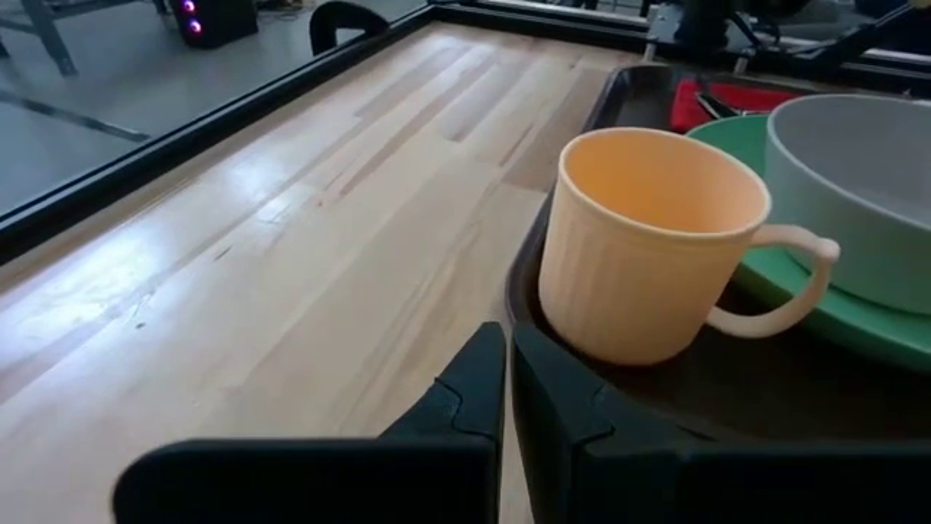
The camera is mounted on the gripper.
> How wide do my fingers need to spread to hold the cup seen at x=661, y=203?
Best guess: 11.8 cm.
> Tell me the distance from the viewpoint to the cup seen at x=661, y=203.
Close to 23.7 cm.
